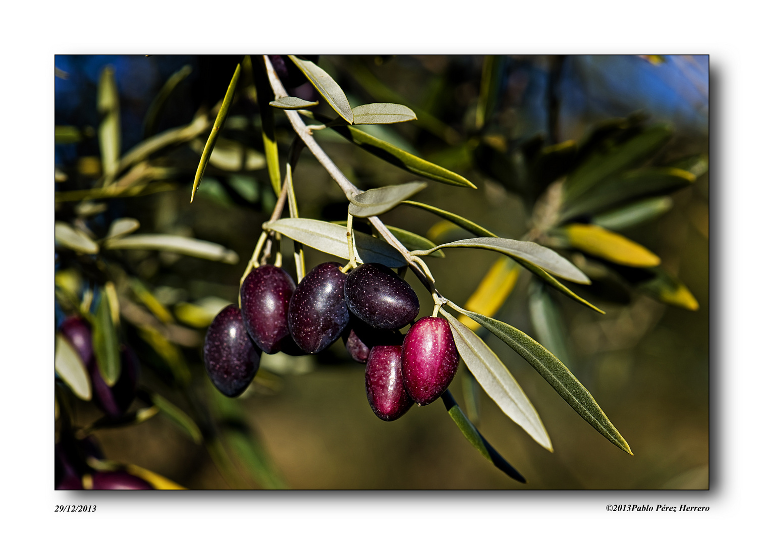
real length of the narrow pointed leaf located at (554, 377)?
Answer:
5.5 centimeters
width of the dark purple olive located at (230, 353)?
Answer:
1.5 centimeters
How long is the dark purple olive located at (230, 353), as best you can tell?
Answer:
2.4 centimeters
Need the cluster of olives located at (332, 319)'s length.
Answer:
5.6 centimeters
